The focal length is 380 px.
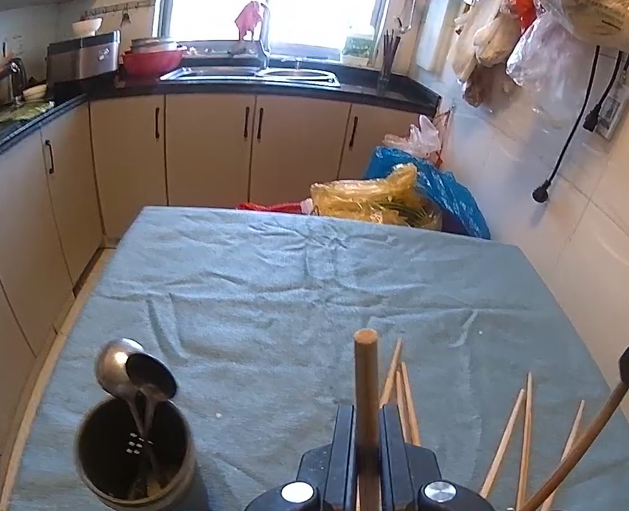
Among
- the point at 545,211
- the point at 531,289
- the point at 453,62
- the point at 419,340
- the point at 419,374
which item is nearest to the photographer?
the point at 419,374

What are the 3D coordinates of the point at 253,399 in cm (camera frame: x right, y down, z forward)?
(-6.2, 13.5, 34.8)

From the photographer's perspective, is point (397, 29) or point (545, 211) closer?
point (545, 211)

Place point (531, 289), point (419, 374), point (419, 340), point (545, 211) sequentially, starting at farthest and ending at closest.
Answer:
point (545, 211)
point (531, 289)
point (419, 340)
point (419, 374)

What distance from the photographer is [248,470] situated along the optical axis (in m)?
0.28

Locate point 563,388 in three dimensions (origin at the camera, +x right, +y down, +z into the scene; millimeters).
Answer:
(317, 163, 394)

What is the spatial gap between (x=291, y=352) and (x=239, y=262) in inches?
6.81

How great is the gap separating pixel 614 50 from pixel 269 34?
5.600ft

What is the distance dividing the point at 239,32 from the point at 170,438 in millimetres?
1700

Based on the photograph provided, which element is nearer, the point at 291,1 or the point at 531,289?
the point at 531,289

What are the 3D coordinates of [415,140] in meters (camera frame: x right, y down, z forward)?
(0.340, -0.411, 1.273)

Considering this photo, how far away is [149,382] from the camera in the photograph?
0.718 feet

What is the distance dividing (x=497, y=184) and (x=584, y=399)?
709 millimetres

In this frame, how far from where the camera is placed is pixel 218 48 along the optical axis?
1.80 m

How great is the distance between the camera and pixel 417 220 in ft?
3.32

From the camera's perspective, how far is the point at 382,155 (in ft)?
3.47

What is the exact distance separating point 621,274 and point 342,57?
1.74 metres

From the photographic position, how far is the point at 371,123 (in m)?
1.46

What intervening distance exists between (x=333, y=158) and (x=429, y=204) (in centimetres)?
62.7

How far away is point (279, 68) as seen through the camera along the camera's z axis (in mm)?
1691

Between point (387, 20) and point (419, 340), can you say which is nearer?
point (419, 340)

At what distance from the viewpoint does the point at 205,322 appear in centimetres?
42.5

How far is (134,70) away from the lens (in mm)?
1477
